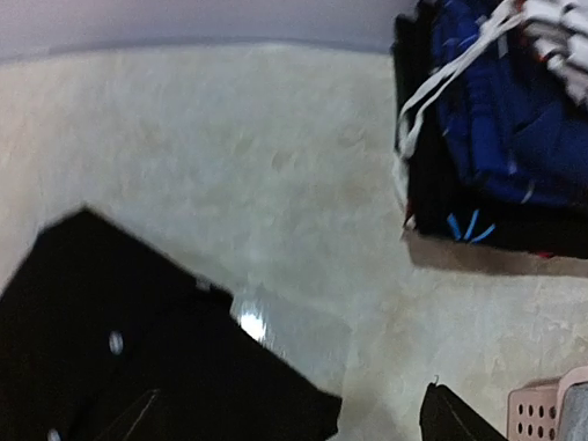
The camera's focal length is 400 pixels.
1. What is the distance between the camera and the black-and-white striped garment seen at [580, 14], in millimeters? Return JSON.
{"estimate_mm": 153}
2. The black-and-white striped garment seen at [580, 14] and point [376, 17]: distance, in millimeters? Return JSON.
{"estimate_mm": 250}
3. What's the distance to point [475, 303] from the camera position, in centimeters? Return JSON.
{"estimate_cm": 29.8}
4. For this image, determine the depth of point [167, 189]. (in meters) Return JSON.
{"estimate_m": 0.337}
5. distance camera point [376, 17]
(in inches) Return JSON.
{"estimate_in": 14.6}
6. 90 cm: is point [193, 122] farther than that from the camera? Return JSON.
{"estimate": false}
